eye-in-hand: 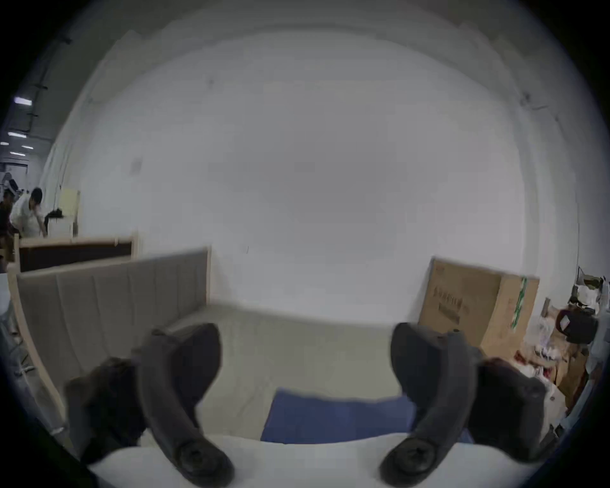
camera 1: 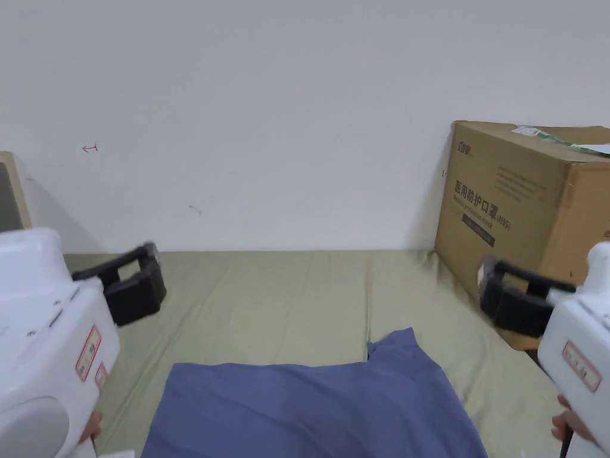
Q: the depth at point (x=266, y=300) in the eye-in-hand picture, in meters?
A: 1.138 m.
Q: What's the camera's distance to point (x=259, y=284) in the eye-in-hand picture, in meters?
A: 1.139 m.
